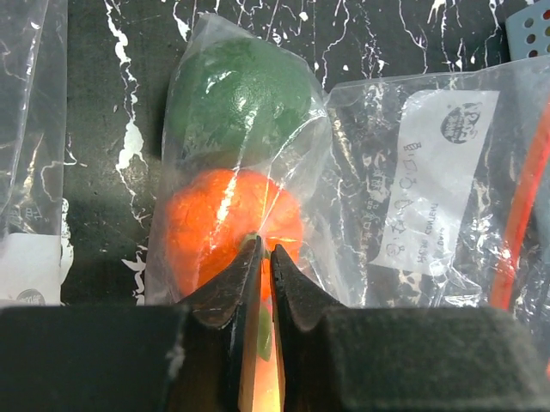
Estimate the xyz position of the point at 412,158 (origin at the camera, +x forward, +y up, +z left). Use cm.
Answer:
(27.0, 4.0, -11.5)

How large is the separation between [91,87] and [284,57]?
108 millimetres

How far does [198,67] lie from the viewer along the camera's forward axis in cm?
16.1

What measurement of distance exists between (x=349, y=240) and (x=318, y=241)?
0.029 m

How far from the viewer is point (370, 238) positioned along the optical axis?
266mm

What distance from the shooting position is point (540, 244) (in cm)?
35.7

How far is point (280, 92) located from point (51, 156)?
126mm

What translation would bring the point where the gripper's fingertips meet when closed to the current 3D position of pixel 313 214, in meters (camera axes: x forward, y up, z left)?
(0.097, 0.015, -0.034)

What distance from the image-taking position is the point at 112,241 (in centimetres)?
19.1

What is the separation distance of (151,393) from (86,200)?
0.182 m

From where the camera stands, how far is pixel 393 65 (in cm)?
27.8

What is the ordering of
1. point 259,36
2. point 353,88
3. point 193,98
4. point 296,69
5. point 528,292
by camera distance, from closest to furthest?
point 193,98, point 296,69, point 259,36, point 353,88, point 528,292

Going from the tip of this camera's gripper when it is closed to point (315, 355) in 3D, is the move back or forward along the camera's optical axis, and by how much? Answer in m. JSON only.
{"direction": "back", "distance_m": 0.113}

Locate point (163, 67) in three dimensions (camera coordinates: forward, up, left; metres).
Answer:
(0.201, 0.085, 0.063)

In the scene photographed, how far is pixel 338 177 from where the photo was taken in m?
0.256

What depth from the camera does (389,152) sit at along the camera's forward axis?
0.268 metres

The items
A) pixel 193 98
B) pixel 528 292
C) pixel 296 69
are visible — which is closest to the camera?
pixel 193 98

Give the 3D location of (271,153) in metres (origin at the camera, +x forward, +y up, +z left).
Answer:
(0.166, 0.027, -0.001)

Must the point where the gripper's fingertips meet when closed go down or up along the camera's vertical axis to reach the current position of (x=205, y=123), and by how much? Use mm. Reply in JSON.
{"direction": "up", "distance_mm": 59}

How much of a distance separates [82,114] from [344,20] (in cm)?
20.0

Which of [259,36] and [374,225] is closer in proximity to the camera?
[259,36]

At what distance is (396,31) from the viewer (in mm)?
279

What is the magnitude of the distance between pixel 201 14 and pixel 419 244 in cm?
23.4

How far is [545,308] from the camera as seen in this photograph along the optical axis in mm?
366

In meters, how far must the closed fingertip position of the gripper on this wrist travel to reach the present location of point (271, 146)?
0.052

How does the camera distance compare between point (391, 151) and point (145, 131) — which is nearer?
point (145, 131)

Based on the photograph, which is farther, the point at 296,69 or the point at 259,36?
the point at 259,36
